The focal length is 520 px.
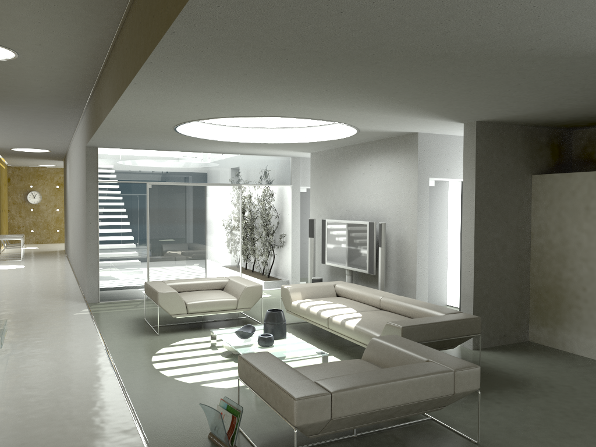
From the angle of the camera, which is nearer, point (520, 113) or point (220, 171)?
point (520, 113)

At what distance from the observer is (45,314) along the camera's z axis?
8.04 metres

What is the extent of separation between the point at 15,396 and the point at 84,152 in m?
5.38

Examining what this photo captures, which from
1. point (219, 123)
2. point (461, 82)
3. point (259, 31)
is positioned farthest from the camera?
point (219, 123)

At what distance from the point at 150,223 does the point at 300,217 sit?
3.15m

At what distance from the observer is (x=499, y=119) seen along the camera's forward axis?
231 inches

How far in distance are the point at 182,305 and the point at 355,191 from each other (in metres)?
3.32

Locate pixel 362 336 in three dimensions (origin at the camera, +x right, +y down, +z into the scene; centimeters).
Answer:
(68, 119, 542)

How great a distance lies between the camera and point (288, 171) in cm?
1052

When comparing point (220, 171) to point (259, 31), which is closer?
point (259, 31)

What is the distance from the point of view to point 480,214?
6.11m

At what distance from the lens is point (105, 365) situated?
550 centimetres

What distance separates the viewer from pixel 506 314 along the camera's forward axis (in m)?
6.36

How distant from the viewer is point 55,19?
4439 mm

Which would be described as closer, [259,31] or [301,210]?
[259,31]

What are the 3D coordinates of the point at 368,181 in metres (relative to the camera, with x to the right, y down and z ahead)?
(1.10, -0.65, 8.05)

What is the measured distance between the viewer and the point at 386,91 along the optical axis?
448 centimetres

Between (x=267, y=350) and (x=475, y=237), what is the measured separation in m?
2.77

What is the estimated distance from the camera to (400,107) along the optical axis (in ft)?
17.2

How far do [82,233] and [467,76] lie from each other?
8.15 metres

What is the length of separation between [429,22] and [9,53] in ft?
15.9

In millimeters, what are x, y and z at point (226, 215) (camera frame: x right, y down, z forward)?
(-1371, -162, 9927)

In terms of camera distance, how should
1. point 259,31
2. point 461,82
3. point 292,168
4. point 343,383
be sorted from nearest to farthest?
point 259,31, point 343,383, point 461,82, point 292,168
